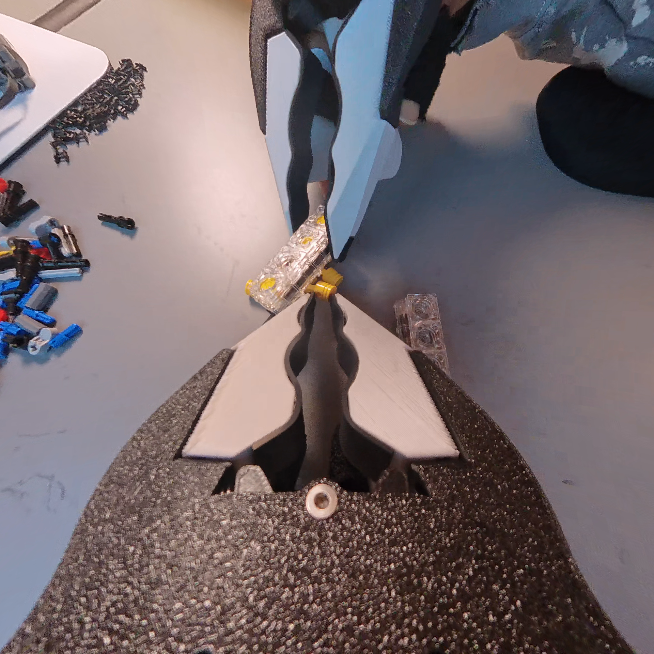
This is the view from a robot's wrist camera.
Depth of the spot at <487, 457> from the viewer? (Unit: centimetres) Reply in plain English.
Around 6.4 centimetres.
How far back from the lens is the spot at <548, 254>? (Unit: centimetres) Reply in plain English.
Around 18.4 centimetres.
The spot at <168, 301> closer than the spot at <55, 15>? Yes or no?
yes
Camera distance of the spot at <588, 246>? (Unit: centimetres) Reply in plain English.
Maybe 18.7 centimetres.
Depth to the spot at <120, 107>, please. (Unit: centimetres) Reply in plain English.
It's about 21.9 centimetres away.
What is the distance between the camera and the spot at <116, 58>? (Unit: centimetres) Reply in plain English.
It's 24.1 centimetres away.
